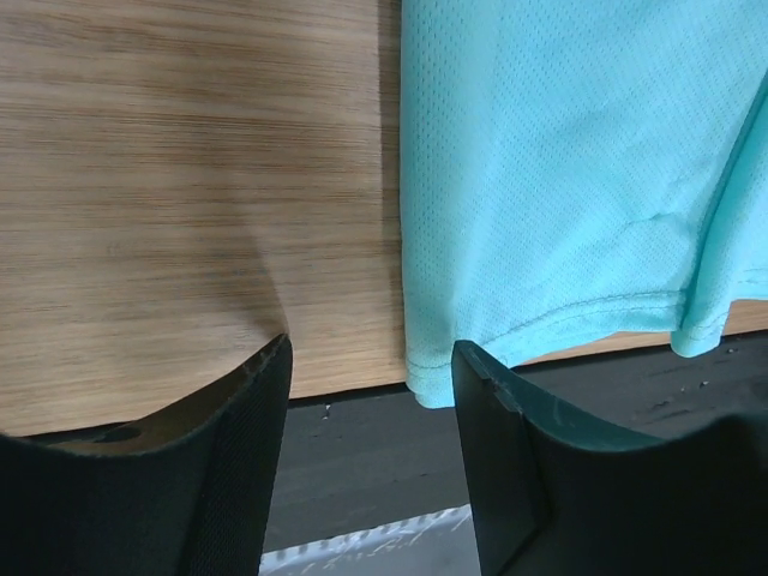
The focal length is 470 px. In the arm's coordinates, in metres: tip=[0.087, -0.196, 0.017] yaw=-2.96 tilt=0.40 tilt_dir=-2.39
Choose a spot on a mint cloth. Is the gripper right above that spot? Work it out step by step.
Mint cloth: at (563, 168)
Where the gripper would land: (365, 329)
Offset right in the picture ≈ 0.058 m
Offset up in the picture ≈ 0.051 m
Picture right, in the arm's axes = (cos(yaw), sin(yaw)) = (cos(-2.96), sin(-2.96)) = (-0.984, -0.181)
Picture up, in the arm's axes = (-sin(yaw), cos(yaw)) = (0.181, -0.984)
Move = offset right · picture right + offset up · picture up = 0.058 · (-0.984, -0.181) + 0.051 · (0.181, -0.984) = (-0.048, -0.061) m
New position = tip + move = (0.087, -0.196) + (-0.048, -0.061) = (0.039, -0.257) m
Distance to move = √((-0.048)² + (-0.061)²) = 0.078 m
Lined up (within 0.02 m)? 0.078 ≥ 0.02, so no
